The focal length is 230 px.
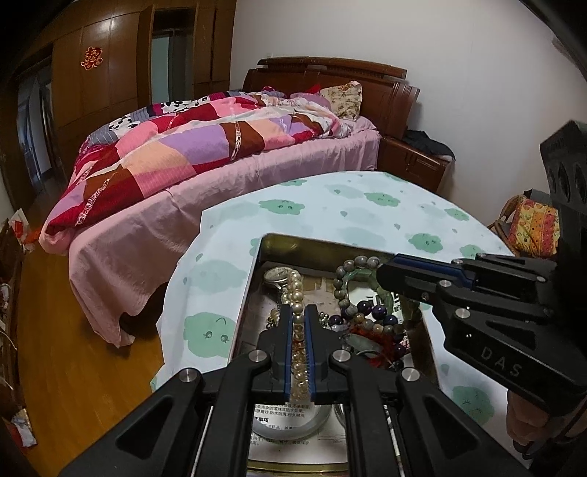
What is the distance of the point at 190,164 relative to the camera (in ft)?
2.257

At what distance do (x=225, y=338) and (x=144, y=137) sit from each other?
3.137 ft

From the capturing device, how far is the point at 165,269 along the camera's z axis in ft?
2.317

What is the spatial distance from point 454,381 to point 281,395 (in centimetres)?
20.9

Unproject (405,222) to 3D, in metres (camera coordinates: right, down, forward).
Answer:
(0.187, -0.053, 0.352)

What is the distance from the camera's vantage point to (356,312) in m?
0.189

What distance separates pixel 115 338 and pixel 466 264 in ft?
3.211

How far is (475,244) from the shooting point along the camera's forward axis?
12.89 inches

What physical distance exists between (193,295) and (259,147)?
849 mm

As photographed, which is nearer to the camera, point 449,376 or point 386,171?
point 449,376

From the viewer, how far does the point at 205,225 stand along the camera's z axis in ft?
1.077

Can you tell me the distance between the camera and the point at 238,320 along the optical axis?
0.472 ft

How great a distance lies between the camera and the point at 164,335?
0.214m

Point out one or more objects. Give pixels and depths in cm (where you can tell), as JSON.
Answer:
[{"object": "shallow metal tin", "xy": [279, 240], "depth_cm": 22.6}, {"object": "pearl strand", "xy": [294, 290]}, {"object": "wristwatch", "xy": [277, 275], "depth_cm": 21.4}, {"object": "nightstand", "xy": [415, 161], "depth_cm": 137.1}, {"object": "grey stone bead bracelet", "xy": [339, 292]}]

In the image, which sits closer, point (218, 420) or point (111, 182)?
point (218, 420)

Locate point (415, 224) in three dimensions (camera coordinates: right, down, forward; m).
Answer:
(0.208, -0.050, 0.350)

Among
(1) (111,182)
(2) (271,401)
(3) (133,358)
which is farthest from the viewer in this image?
(3) (133,358)

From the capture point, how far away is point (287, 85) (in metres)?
1.868
